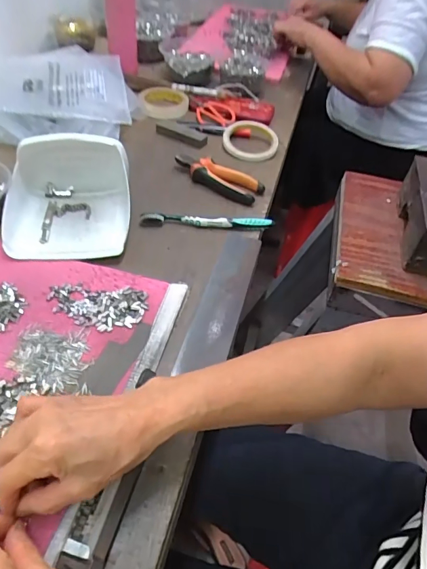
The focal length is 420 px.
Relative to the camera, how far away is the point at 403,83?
95.8 cm

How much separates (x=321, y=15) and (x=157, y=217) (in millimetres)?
1110

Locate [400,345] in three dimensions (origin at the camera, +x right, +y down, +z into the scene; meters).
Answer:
(0.151, 0.049, 0.347)

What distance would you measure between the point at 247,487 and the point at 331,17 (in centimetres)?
146.8

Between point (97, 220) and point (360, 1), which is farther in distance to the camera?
point (360, 1)

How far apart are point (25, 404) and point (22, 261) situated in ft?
0.723

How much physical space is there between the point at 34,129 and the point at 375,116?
80.2cm

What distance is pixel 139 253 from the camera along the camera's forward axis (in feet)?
1.776

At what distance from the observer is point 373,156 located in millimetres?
1212

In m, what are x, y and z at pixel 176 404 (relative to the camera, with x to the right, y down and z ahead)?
(-0.028, 0.091, 0.324)

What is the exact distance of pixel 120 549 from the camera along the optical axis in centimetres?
32.6

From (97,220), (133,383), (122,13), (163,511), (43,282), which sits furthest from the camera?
(122,13)

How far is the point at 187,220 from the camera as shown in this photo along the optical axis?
58.8 cm

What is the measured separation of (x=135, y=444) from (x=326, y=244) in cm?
70.3

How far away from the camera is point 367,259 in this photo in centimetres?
63.5

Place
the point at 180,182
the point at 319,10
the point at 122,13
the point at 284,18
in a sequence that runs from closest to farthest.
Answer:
the point at 180,182 < the point at 122,13 < the point at 284,18 < the point at 319,10

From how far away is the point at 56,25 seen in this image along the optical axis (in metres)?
0.961

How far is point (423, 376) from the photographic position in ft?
1.131

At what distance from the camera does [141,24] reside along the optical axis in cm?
93.1

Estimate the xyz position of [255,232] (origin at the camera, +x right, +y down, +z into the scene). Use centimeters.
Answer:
(5.9, -7.4, 59.8)

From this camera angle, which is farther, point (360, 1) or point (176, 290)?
point (360, 1)

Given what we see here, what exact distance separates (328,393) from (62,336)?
266 mm

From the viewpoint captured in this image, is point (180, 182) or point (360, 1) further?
point (360, 1)
